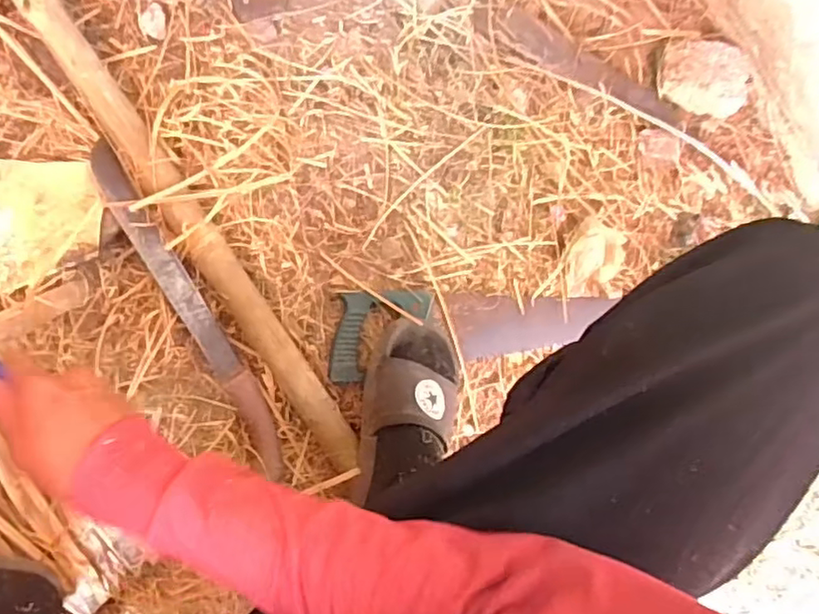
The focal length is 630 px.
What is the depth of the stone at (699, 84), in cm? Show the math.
Opposite edges: (656, 79), (752, 79)
Actual size ~ 11.7 cm
Apparent size = 752 - 656 = 96 px
Distance from the camera = focal length * actual size / apparent size = 630 * 11.7 / 96 = 76.8 cm
